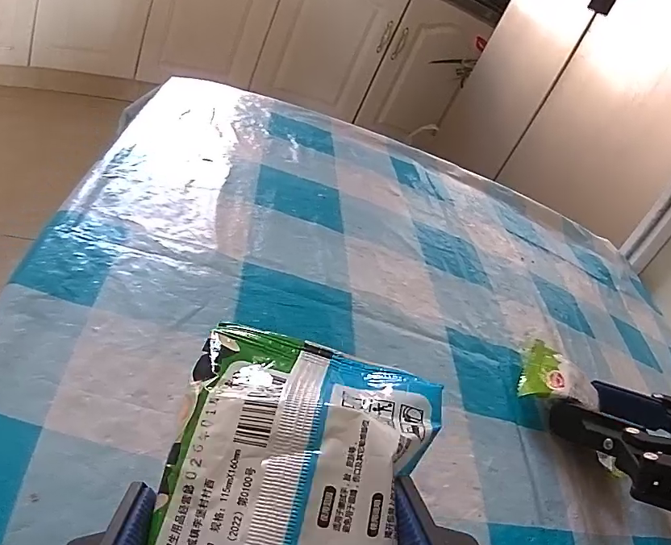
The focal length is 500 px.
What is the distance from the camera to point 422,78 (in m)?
1.709

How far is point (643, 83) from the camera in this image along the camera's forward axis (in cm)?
73.6

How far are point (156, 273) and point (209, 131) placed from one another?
0.552ft

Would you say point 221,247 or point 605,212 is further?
point 605,212

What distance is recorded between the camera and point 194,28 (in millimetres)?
1490

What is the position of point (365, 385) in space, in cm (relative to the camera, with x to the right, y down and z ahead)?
(0.9, 3.1, 13.5)

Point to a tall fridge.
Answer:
[642, 40]

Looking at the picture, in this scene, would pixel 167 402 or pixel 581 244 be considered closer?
pixel 167 402

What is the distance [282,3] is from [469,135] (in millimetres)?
759

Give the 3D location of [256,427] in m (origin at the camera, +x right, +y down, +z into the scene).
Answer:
(-0.019, 0.037, 0.114)

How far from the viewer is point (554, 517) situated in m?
0.191

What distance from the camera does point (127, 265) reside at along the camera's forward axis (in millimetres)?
201

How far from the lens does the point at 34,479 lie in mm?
115

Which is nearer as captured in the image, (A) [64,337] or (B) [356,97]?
(A) [64,337]

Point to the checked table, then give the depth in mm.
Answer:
(279, 226), 273 mm

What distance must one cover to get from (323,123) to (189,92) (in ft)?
0.401

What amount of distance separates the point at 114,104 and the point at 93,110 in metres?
0.096

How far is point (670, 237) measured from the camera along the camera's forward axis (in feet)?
1.762

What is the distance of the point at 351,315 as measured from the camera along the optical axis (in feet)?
0.777
